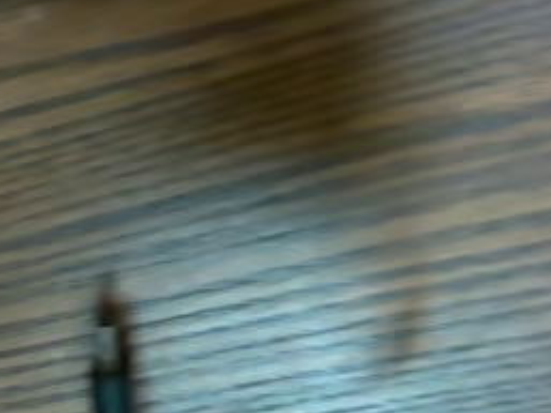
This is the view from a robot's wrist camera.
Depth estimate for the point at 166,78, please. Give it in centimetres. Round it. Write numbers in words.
Ten centimetres.

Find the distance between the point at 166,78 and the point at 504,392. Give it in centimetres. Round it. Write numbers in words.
Eight centimetres.

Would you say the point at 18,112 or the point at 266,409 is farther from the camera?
The point at 266,409.

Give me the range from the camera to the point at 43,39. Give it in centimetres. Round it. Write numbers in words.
Nine centimetres.

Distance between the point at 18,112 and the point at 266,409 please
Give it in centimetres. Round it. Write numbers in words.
Six centimetres.

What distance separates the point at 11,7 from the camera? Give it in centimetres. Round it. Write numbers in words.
Nine centimetres.

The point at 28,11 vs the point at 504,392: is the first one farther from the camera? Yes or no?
No.

